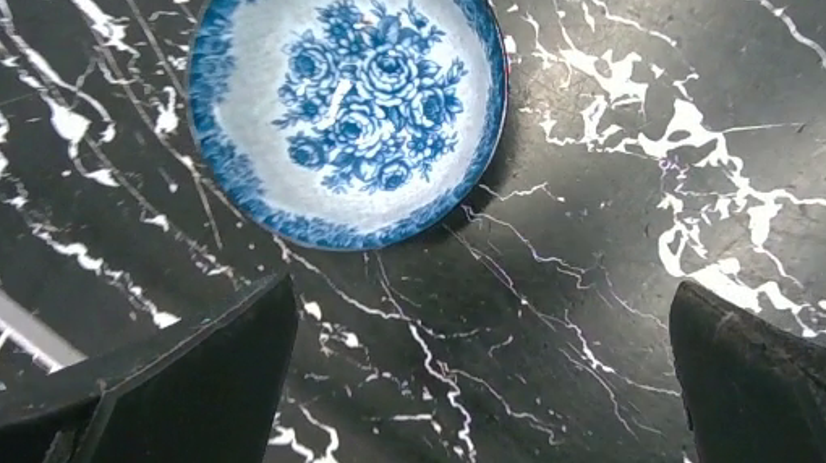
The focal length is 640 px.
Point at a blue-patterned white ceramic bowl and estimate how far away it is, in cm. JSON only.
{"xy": [349, 60], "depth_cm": 26.6}
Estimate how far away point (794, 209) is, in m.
0.265
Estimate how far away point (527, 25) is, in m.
0.270
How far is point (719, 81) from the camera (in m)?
0.264
